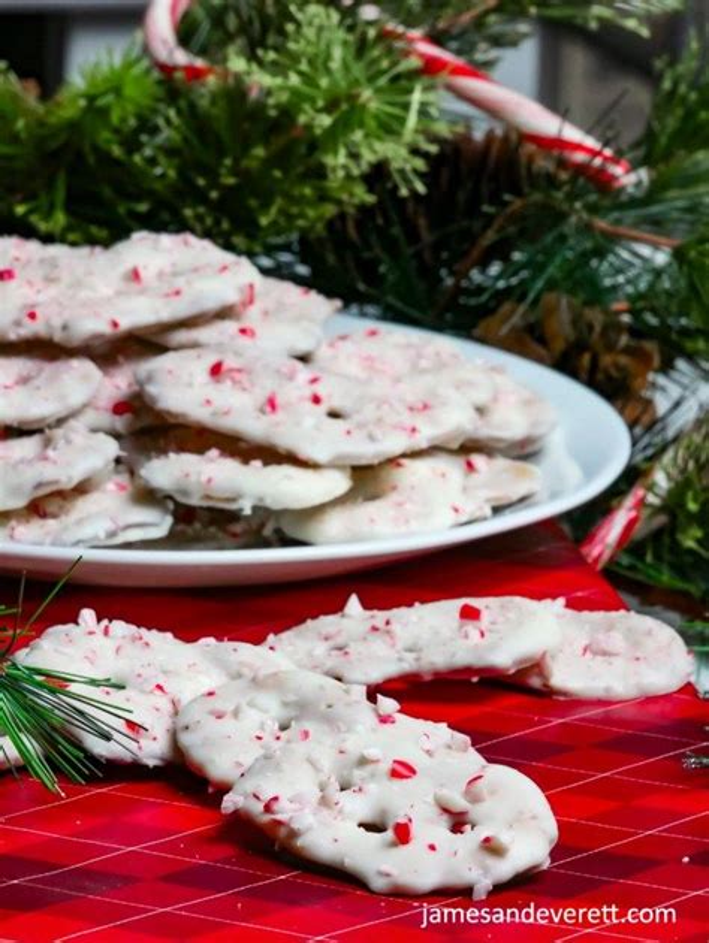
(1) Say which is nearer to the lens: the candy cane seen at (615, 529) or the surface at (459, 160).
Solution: the candy cane seen at (615, 529)
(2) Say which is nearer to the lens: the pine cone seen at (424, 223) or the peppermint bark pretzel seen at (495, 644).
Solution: the peppermint bark pretzel
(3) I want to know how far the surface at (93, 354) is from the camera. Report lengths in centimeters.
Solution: 51.2 cm
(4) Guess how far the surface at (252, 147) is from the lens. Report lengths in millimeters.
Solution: 585 mm
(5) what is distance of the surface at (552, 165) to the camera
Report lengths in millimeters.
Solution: 611 mm
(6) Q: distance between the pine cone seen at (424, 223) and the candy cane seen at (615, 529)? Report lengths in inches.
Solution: 4.7 in
